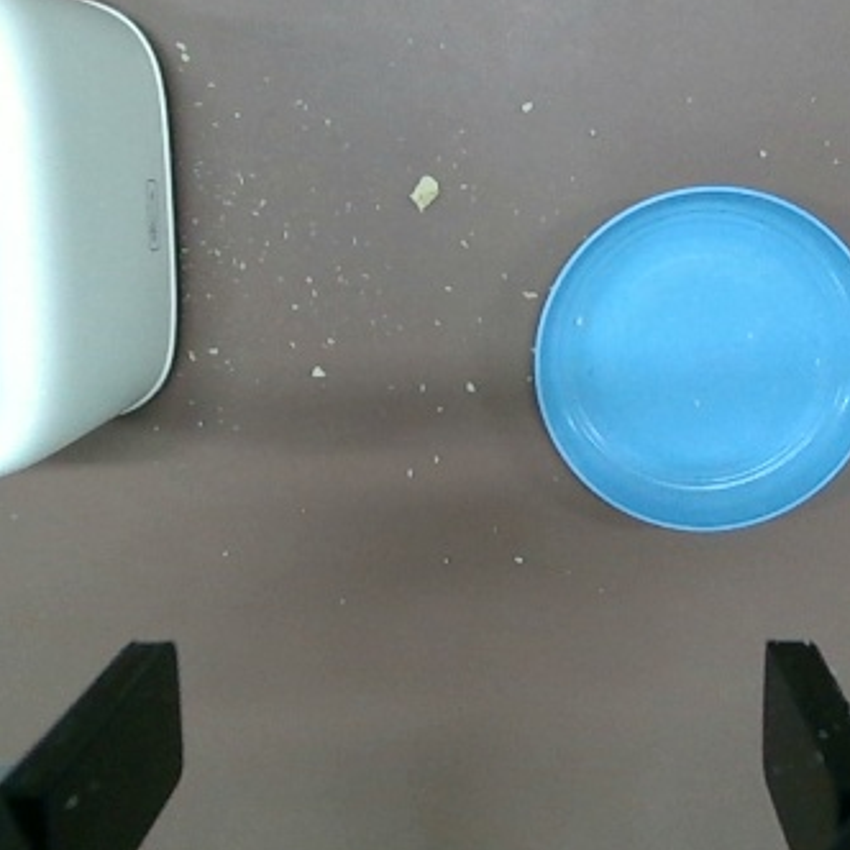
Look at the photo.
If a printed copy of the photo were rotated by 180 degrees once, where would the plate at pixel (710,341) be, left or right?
left
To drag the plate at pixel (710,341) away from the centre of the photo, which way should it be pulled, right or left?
right
